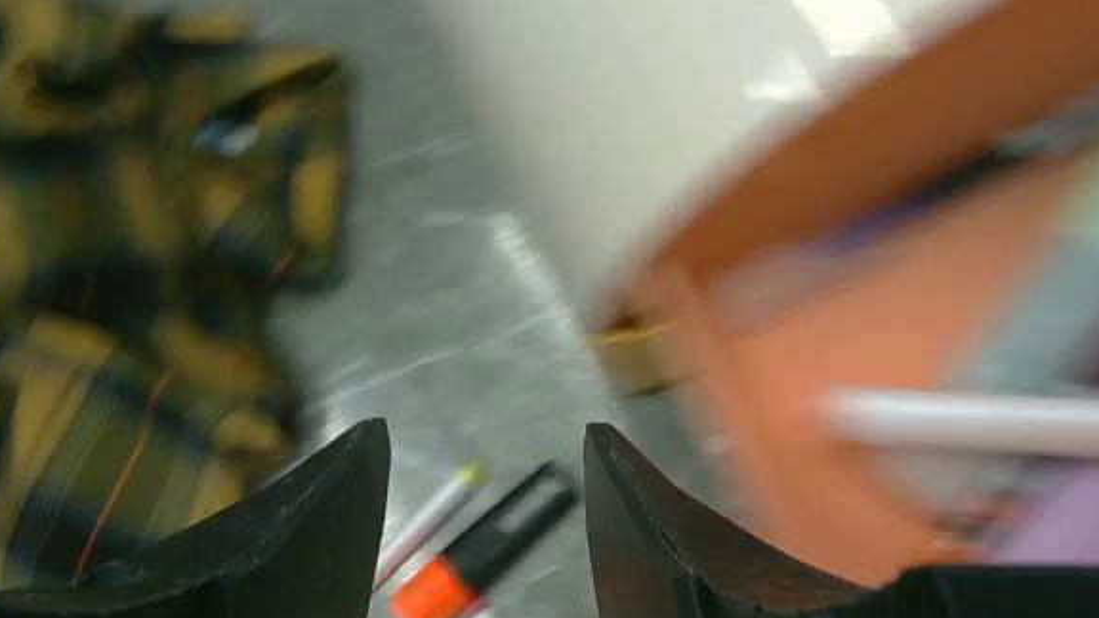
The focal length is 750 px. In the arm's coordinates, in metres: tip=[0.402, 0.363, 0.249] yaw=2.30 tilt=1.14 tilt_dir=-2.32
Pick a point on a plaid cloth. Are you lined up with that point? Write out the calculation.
Plaid cloth: pixel (109, 178)
Where the gripper would land, going straight down: (601, 501)
Gap right in the picture ~ -0.251 m
Gap up in the picture ~ 0.169 m
Picture right, in the arm's axes = (cos(yaw), sin(yaw)) = (cos(2.30), sin(2.30)) = (-0.666, 0.746)
Picture up, in the arm's axes = (-sin(yaw), cos(yaw)) = (-0.746, -0.666)
Move = gap right * picture right + gap up * picture up = -0.251 * (-0.666, 0.746) + 0.169 * (-0.746, -0.666) = (0.041, -0.300) m
New position = tip + move = (0.402, 0.363) + (0.041, -0.300) = (0.443, 0.063) m
Distance to move = sqrt(0.041**2 + (-0.300)**2) = 0.303 m
Lined up (within 0.02 m)? 0.303 >= 0.02, so no
